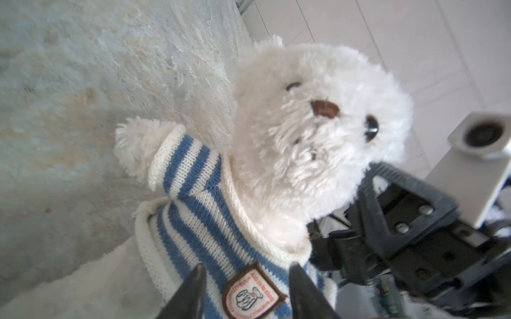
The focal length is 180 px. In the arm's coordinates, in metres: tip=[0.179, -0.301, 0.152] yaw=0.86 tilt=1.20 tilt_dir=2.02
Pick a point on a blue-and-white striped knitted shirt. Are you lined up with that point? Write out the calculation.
Blue-and-white striped knitted shirt: pixel (197, 231)
Spot straight below the gripper: (140, 282)
Offset right in the image ≈ -0.007 m (measured in the arm's xy plane; from this camera angle, the point appears right of the landing spot)
Offset up in the image ≈ 0.025 m
Image right, in the arm's axes = (cos(yaw), sin(yaw)) = (cos(0.86), sin(0.86)) = (0.652, 0.758)
Image up, in the arm's axes = (-sin(yaw), cos(yaw)) = (-0.758, 0.652)
Move = offset right * image right + offset up * image up = -0.007 * (0.652, 0.758) + 0.025 * (-0.758, 0.652) = (-0.024, 0.011) m
Target = tip + move = (0.179, -0.301) + (-0.024, 0.011) = (0.155, -0.290) m
Length of the move = sqrt((-0.024)^2 + 0.011^2) = 0.026 m
Lined up (within 0.02 m)? 0.026 >= 0.02, so no
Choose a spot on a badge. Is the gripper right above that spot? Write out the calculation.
Badge: pixel (252, 297)
Spot straight below the gripper: (140, 282)
Offset right in the image ≈ 0.029 m
Offset up in the image ≈ -0.011 m
Image right, in the arm's axes = (cos(yaw), sin(yaw)) = (cos(0.86), sin(0.86)) = (0.652, 0.758)
Image up, in the arm's axes = (-sin(yaw), cos(yaw)) = (-0.758, 0.652)
Move = offset right * image right + offset up * image up = 0.029 * (0.652, 0.758) + (-0.011) * (-0.758, 0.652) = (0.027, 0.015) m
Target = tip + move = (0.179, -0.301) + (0.027, 0.015) = (0.206, -0.286) m
Length of the move = sqrt(0.027^2 + 0.015^2) = 0.031 m
Lined up (within 0.02 m)? 0.031 >= 0.02, so no
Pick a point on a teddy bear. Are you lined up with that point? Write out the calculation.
Teddy bear: pixel (323, 115)
Spot straight below the gripper: (140, 282)
Offset right in the image ≈ 0.004 m
Offset up in the image ≈ 0.069 m
Image right, in the arm's axes = (cos(yaw), sin(yaw)) = (cos(0.86), sin(0.86)) = (0.652, 0.758)
Image up, in the arm's axes = (-sin(yaw), cos(yaw)) = (-0.758, 0.652)
Move = offset right * image right + offset up * image up = 0.004 * (0.652, 0.758) + 0.069 * (-0.758, 0.652) = (-0.050, 0.048) m
Target = tip + move = (0.179, -0.301) + (-0.050, 0.048) = (0.129, -0.253) m
Length of the move = sqrt((-0.050)^2 + 0.048^2) = 0.069 m
Lined up (within 0.02 m)? 0.069 >= 0.02, so no
